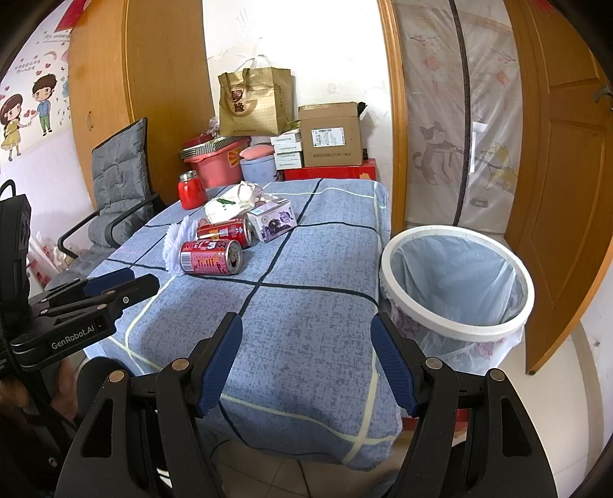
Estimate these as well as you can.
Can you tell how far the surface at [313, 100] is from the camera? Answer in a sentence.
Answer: The camera is separated from the surface at [313, 100] by 92.6 cm.
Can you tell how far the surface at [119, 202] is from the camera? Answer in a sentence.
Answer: The camera is separated from the surface at [119, 202] by 68.2 cm.
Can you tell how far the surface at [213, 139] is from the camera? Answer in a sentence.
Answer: The camera is separated from the surface at [213, 139] by 97.7 cm.
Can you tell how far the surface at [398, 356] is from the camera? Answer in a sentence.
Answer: The camera is separated from the surface at [398, 356] by 7.9 cm.
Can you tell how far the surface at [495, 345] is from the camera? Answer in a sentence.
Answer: The camera is separated from the surface at [495, 345] by 19.7 cm.
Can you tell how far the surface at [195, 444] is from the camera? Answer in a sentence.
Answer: The camera is separated from the surface at [195, 444] by 4.0 cm.
